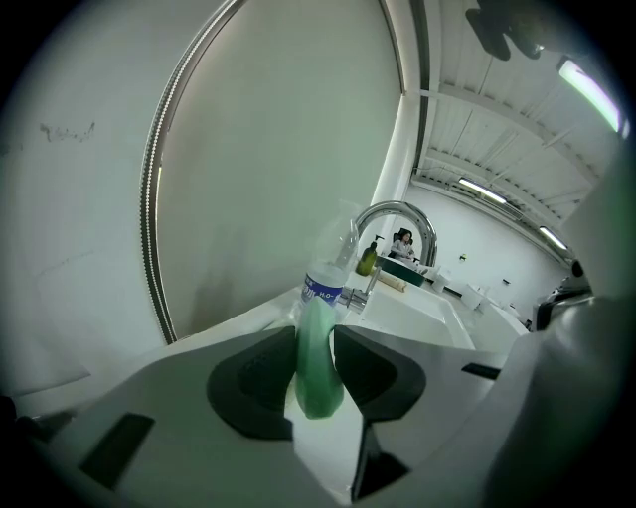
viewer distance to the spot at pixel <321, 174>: 556 mm
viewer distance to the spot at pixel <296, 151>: 403 mm
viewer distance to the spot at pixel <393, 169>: 1243 mm
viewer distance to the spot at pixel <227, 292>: 407 mm
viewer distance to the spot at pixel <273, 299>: 249 mm
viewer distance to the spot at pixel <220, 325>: 167 mm
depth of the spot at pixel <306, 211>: 584 mm
